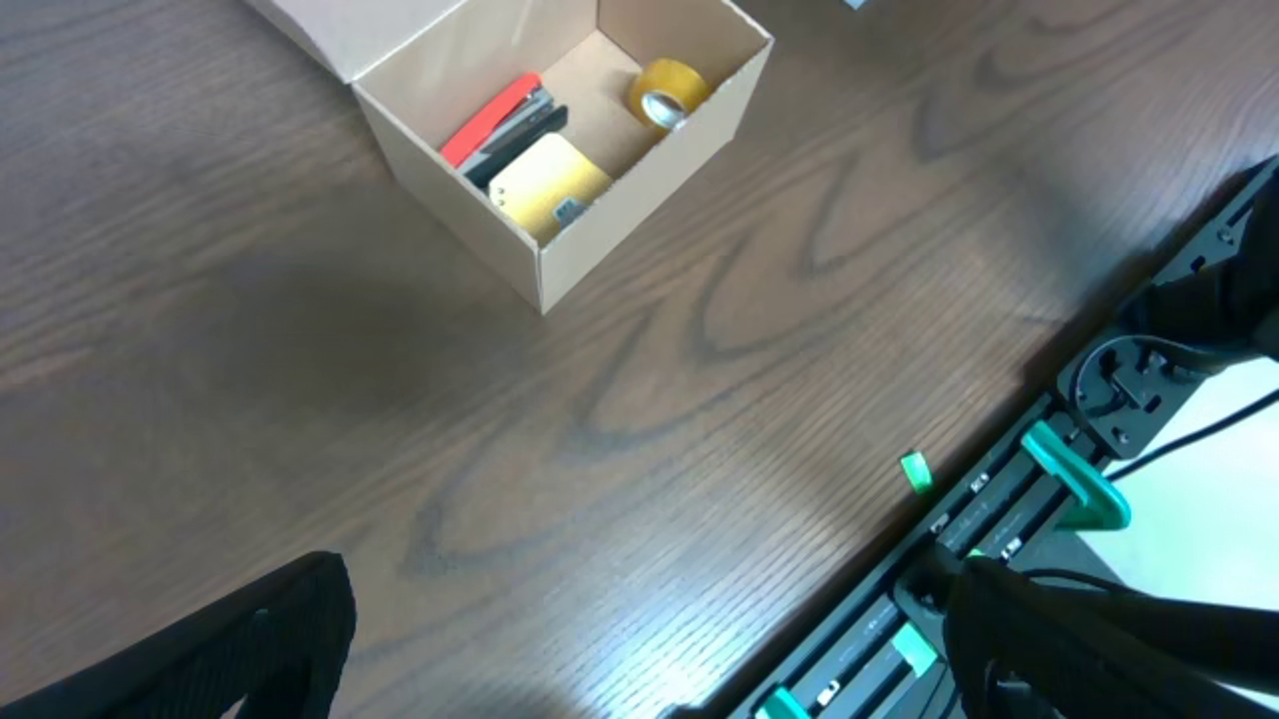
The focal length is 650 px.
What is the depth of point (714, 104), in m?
0.37
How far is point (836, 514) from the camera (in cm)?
40.2
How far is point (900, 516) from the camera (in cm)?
40.6
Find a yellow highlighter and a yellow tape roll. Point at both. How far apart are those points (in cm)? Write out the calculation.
Yellow highlighter: pixel (548, 186), depth ~ 42.3 cm
Yellow tape roll: pixel (668, 88), depth ~ 41.1 cm
Gap in the image plane ~ 9.8 cm
Depth gap = 42.3 - 41.1 = 1.2 cm
Total distance = sqrt(gap in the image plane**2 + depth gap**2) = sqrt(9.8**2 + 1.2**2) = 9.9 cm
